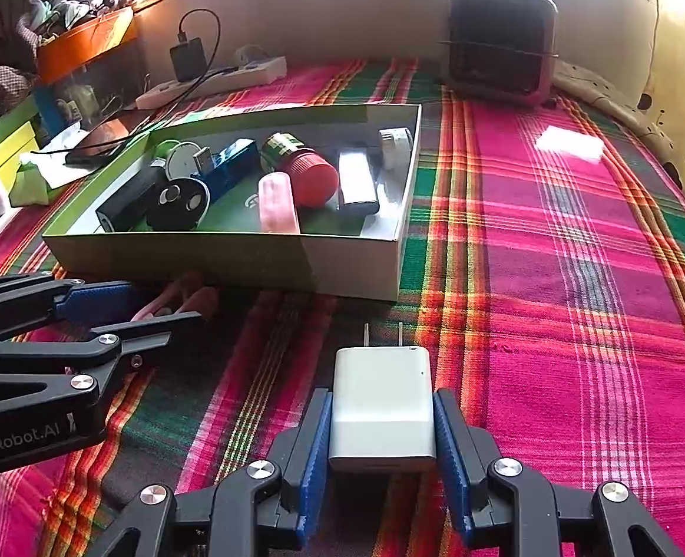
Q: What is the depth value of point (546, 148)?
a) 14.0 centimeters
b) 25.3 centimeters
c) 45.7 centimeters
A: b
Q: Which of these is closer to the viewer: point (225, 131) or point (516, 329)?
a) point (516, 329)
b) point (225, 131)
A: a
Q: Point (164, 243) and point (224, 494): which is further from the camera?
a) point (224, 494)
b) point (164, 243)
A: b
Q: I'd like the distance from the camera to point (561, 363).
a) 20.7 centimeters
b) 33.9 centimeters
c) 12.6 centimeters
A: c
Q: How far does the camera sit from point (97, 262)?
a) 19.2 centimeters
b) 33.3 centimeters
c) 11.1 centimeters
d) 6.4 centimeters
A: a
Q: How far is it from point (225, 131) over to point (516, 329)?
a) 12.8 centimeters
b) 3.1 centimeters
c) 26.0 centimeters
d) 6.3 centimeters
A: c
